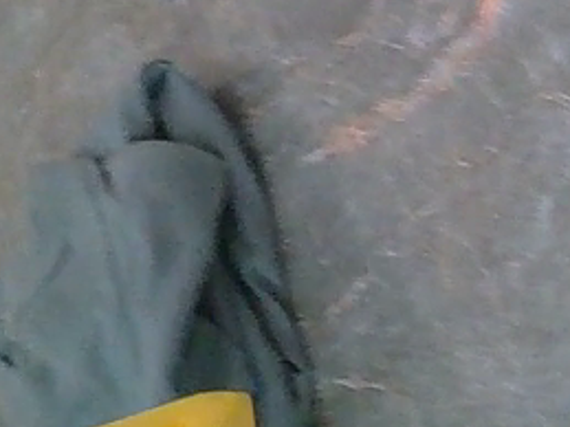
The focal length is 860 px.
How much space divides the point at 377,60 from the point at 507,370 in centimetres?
10.7

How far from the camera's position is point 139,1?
406 mm

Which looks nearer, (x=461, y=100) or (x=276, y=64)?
(x=461, y=100)

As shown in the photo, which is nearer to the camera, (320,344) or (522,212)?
(522,212)

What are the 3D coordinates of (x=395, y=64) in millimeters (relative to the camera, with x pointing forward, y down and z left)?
(274, -48, -36)

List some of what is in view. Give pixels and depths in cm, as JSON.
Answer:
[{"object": "t-shirt", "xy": [130, 293], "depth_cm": 30.9}]

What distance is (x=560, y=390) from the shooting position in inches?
9.12

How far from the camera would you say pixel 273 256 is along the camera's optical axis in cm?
32.6

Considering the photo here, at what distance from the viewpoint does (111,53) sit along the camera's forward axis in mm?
433

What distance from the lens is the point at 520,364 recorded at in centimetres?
24.2

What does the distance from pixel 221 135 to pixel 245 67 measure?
29 millimetres

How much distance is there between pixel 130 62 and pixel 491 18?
22.1 centimetres

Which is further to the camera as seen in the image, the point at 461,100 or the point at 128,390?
the point at 128,390

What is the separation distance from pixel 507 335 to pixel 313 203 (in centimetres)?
9.4

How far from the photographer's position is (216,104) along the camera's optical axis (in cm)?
35.4

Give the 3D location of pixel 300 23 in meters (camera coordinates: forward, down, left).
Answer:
(0.312, -0.070, -0.006)

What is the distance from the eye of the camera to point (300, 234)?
0.320 metres

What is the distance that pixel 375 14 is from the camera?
280 mm
